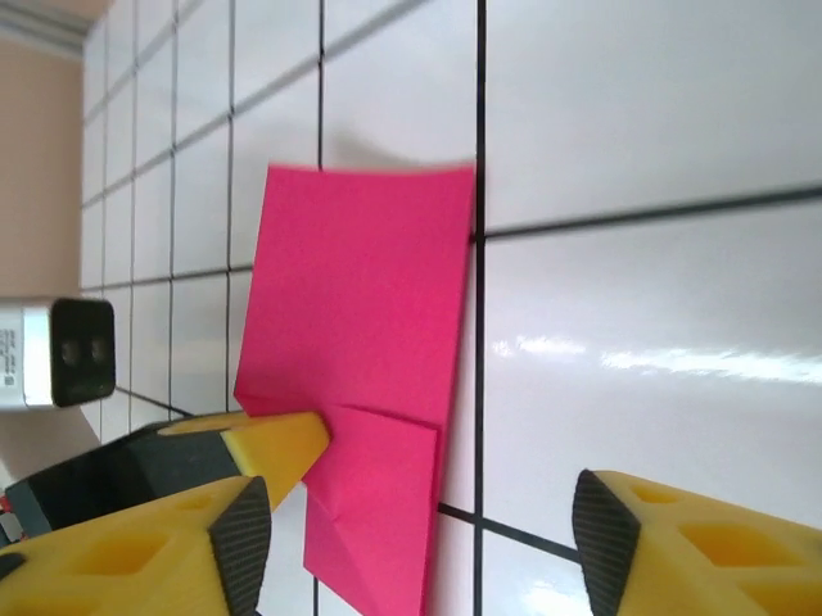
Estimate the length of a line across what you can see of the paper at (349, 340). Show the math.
Actual size ≈ 18.6 cm
Endpoints: (322, 580), (369, 173)
Apparent size = √((369 - 322)² + (580 - 173)²) = 410 px
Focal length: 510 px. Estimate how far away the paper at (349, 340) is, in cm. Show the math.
Distance from the camera = focal length · actual size / apparent size = 510 · 18.6 / 410 = 23.1 cm
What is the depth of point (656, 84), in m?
0.137
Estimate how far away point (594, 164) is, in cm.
14.9
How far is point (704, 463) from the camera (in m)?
0.127
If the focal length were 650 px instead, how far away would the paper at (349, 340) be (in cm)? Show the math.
Distance from the camera = focal length · actual size / apparent size = 650 · 18.6 / 410 = 29.5 cm
